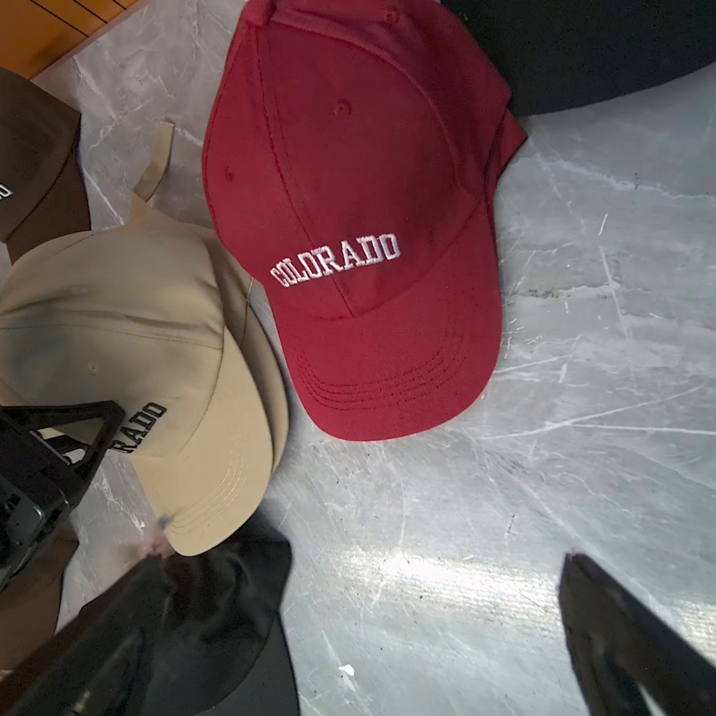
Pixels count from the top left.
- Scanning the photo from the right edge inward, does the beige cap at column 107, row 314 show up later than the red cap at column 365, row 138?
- Yes.
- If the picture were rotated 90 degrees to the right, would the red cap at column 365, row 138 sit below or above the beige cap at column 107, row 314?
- Below.
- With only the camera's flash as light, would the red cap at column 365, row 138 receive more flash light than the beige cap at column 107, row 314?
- Yes.
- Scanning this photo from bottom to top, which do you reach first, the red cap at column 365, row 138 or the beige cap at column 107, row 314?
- The beige cap.
